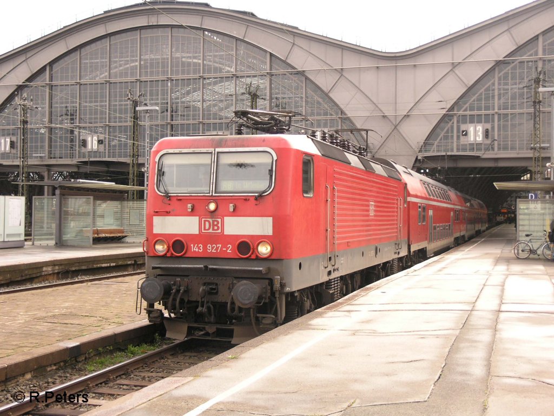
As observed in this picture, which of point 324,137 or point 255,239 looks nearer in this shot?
point 255,239

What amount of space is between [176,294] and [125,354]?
123 cm

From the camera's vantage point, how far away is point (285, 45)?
52000 mm

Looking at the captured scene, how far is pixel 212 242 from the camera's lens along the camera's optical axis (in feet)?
31.0

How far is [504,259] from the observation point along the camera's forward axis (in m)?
22.7

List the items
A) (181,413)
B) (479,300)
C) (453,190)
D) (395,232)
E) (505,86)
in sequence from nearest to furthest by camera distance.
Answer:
(181,413) < (479,300) < (395,232) < (453,190) < (505,86)

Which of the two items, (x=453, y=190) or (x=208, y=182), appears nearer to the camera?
(x=208, y=182)

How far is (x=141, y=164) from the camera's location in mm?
56625

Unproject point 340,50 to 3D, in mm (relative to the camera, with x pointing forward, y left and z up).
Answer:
(51375, -5388, 13481)

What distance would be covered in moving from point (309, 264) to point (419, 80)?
43126 millimetres

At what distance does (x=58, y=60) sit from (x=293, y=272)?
5437 centimetres

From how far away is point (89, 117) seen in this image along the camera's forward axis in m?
55.1

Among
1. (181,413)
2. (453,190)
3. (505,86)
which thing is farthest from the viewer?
(505,86)

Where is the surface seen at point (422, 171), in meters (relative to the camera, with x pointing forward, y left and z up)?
(53.41, -12.91, 3.24)

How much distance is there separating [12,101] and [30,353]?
184 ft

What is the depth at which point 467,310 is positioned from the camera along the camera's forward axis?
399 inches

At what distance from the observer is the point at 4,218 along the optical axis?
24.4 metres

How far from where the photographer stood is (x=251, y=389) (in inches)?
219

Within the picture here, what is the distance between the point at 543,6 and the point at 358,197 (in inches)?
1684

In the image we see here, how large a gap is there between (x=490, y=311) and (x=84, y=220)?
21.1m

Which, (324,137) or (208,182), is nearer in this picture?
(208,182)

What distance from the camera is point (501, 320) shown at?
9031 mm

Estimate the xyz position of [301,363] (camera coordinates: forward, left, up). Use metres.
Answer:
(6.57, -0.27, -1.70)
